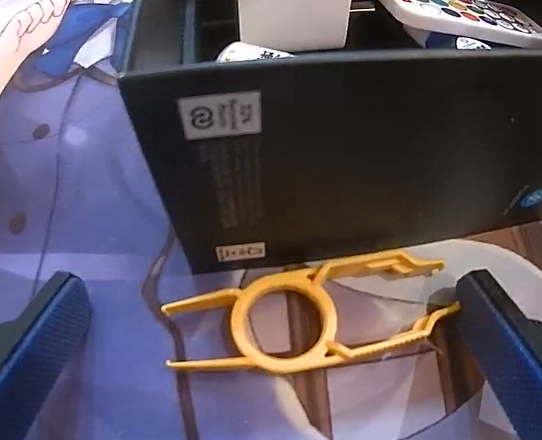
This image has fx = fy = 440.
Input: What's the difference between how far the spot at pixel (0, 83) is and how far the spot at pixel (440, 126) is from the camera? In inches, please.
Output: 3.5
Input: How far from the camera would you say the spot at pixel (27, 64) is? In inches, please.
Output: 6.7
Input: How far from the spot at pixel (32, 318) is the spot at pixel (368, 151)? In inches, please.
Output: 3.2
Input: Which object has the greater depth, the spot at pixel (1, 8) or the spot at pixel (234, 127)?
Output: spot at pixel (1, 8)
